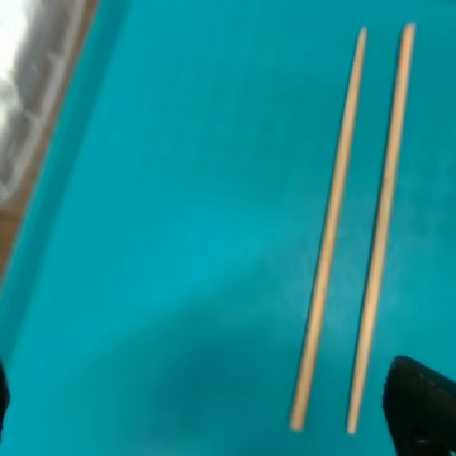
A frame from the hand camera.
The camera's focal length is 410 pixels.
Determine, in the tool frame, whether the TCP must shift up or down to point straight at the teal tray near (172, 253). down
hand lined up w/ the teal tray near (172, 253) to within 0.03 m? no
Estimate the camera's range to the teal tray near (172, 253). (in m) 0.26 m
